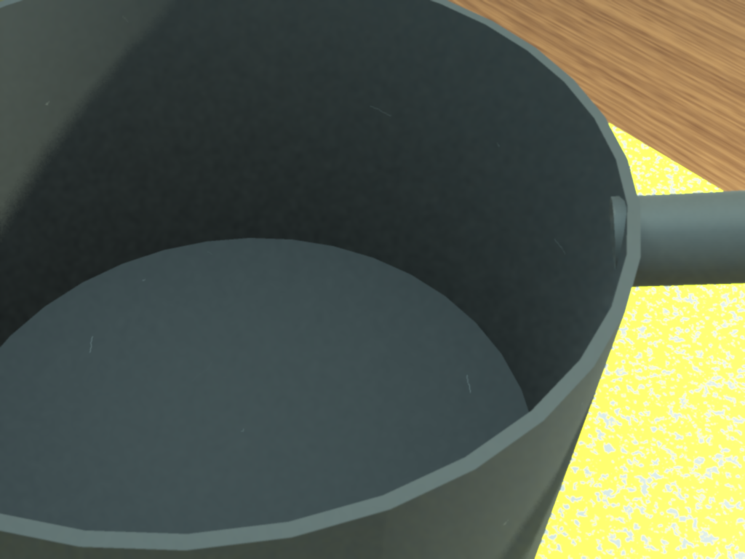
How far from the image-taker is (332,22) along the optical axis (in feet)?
1.004

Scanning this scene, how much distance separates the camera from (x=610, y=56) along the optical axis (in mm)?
1737

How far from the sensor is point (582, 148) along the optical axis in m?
0.256

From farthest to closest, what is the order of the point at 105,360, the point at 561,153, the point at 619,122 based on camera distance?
the point at 619,122 > the point at 105,360 > the point at 561,153

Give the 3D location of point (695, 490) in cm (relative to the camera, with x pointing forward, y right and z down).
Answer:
(30.5, 10.2, 6.7)

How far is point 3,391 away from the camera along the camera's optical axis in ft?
1.043

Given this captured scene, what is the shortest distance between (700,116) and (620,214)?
1.499 m

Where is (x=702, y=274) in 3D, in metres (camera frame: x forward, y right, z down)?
(0.222, 0.076, -0.001)

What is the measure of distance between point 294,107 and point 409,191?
49mm

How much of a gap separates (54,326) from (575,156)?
19.0cm

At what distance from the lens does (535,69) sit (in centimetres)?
26.8

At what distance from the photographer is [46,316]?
0.342 m

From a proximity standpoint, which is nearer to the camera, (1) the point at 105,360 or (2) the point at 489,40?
(2) the point at 489,40

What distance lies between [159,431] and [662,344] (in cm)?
17.8

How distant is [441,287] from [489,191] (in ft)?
0.184

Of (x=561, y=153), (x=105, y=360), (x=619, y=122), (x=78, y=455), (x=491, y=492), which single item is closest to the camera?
(x=491, y=492)

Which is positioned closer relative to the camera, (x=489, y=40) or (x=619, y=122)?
(x=489, y=40)

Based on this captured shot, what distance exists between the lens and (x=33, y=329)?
337 millimetres

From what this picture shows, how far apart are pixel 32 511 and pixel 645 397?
0.201 metres

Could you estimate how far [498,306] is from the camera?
0.328m

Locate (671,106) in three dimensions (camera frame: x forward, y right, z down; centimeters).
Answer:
(163.3, 50.6, -29.2)

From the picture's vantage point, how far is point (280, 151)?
0.344m

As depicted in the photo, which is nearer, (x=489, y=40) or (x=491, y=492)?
(x=491, y=492)
